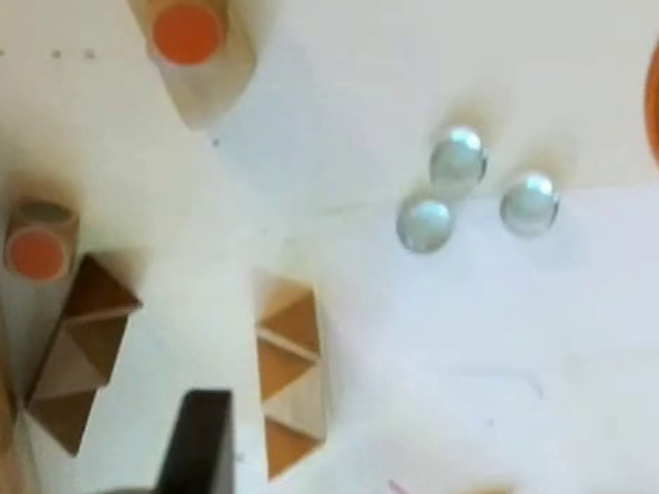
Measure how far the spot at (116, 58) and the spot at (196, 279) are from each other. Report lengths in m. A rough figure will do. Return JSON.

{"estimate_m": 0.08}

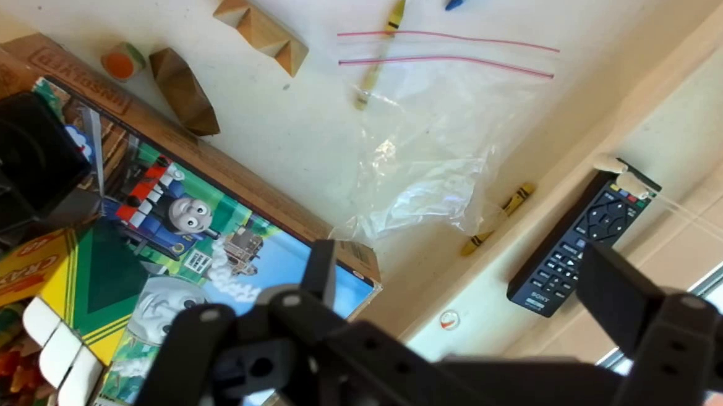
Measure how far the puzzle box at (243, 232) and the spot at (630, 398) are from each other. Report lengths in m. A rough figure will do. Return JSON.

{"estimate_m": 0.28}

